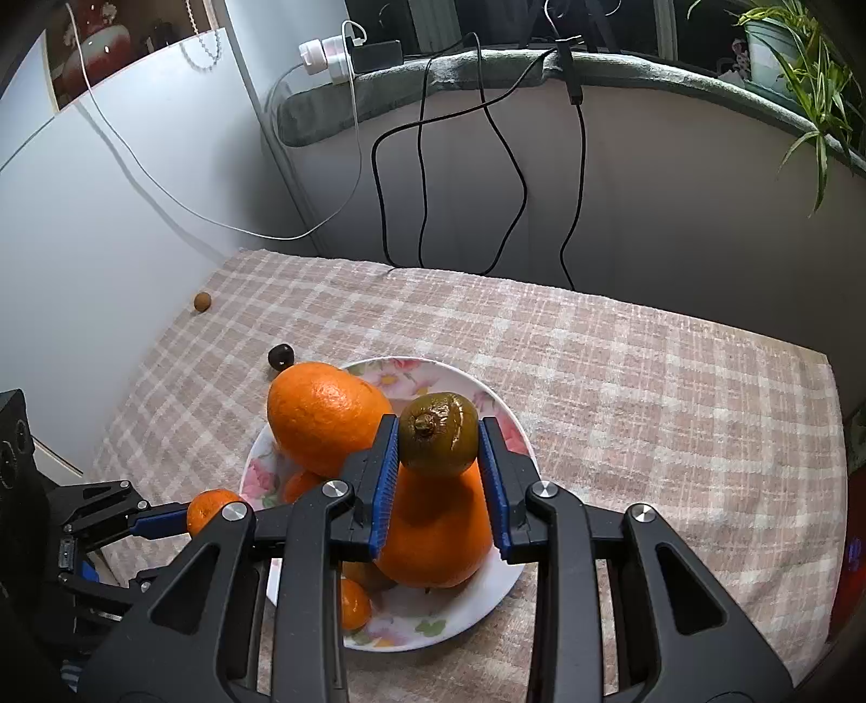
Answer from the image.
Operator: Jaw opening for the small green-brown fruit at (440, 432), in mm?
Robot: 28
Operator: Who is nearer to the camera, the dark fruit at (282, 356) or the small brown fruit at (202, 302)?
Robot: dark fruit
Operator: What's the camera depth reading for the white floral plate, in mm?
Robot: 184
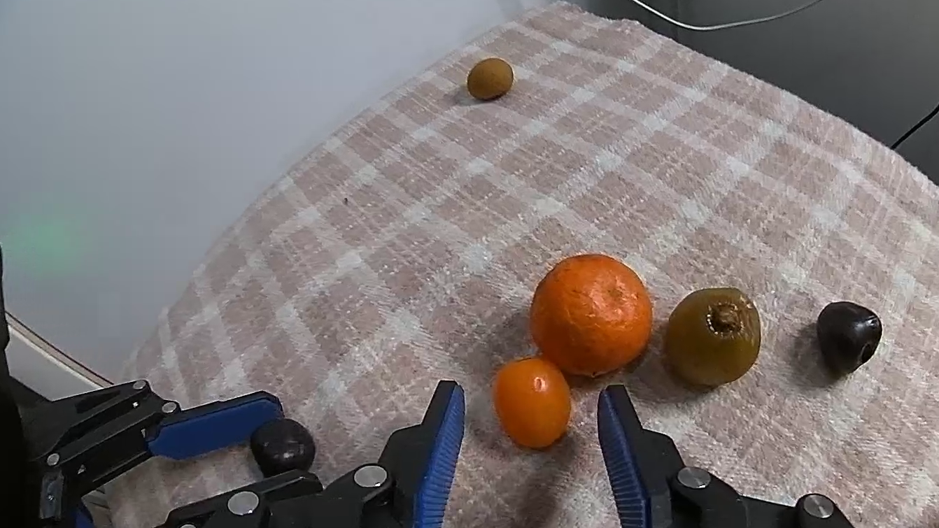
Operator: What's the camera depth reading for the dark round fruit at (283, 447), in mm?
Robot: 127
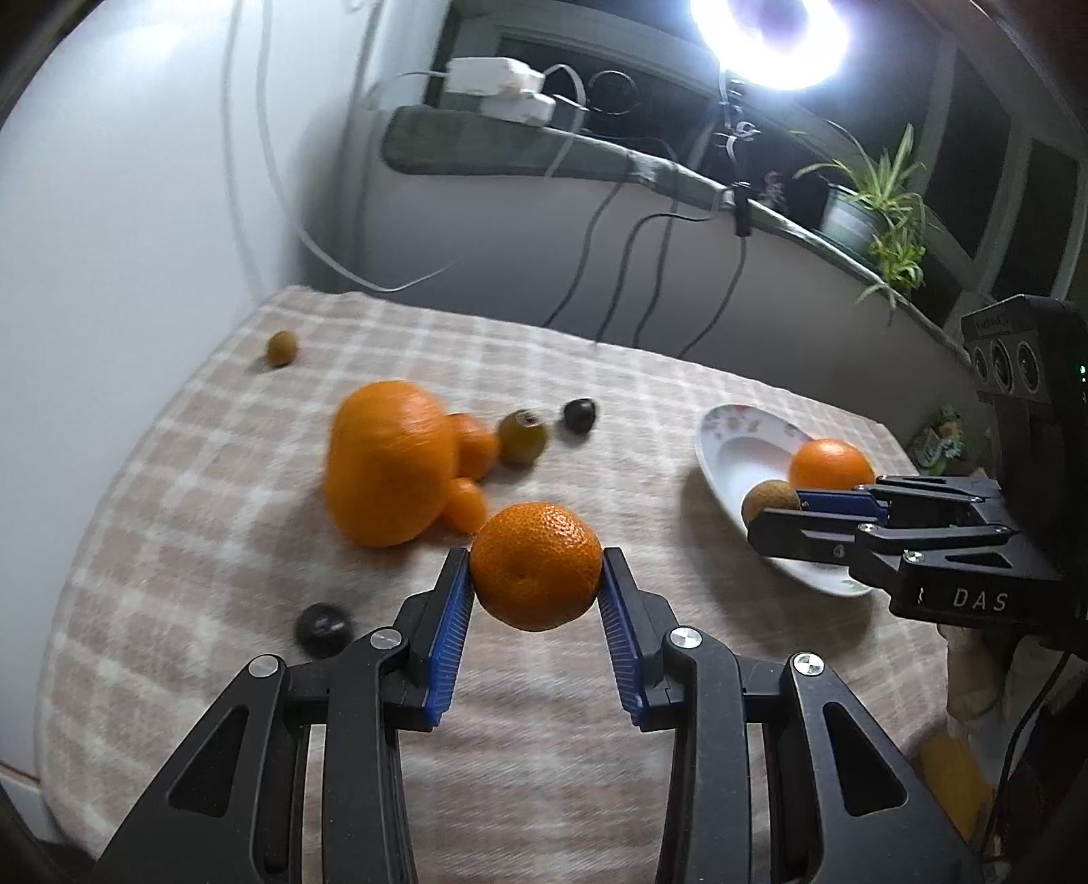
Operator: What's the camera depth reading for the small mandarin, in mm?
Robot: 102
